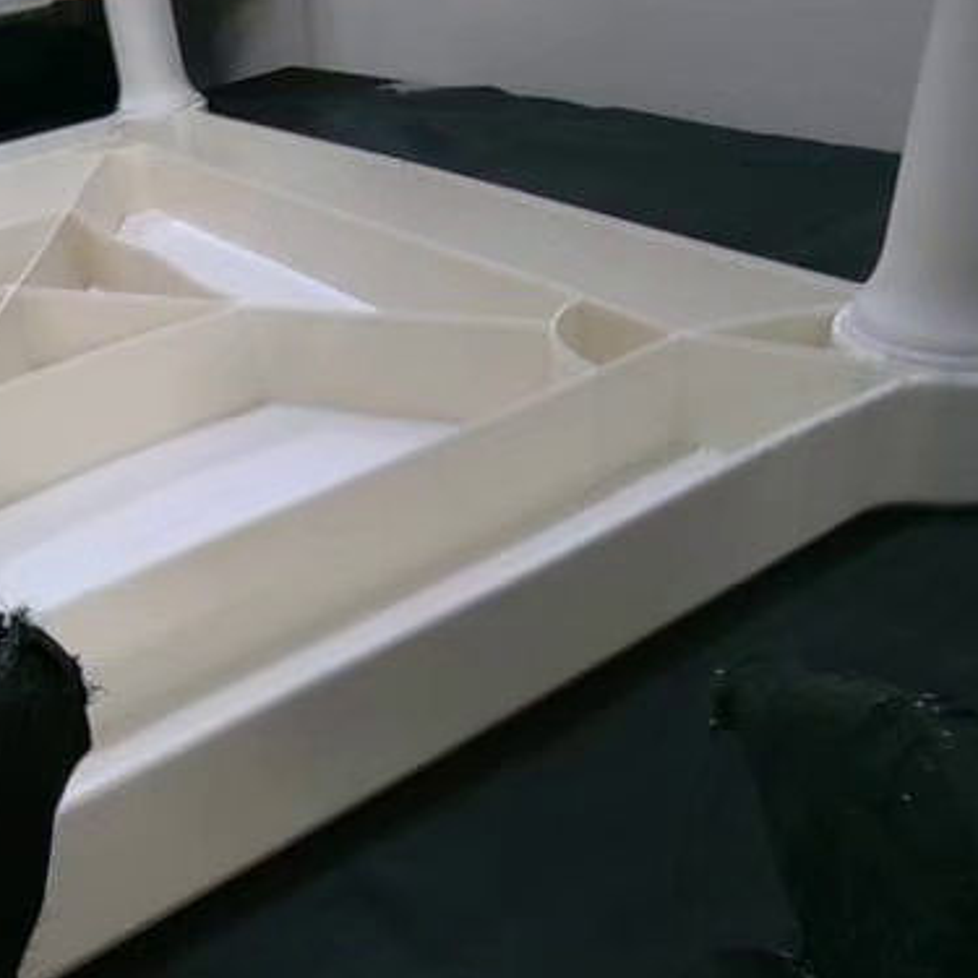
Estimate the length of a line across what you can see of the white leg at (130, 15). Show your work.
Physical span ≈ 3.5 cm
Endpoints: (107, 19), (171, 10)
Apparent span = sqrt((171 - 107)^2 + (19 - 10)^2) = 65 px
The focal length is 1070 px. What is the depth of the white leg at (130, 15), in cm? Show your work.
Depth = focal length * physical span / apparent span = 1070 * 3.5 / 65 = 57.6 cm
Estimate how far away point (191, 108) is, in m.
0.559
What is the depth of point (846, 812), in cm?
8.3
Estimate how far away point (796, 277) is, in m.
0.259
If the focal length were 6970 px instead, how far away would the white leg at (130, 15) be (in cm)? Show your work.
Depth = focal length * physical span / apparent span = 6970 * 3.5 / 65 = 375.3 cm
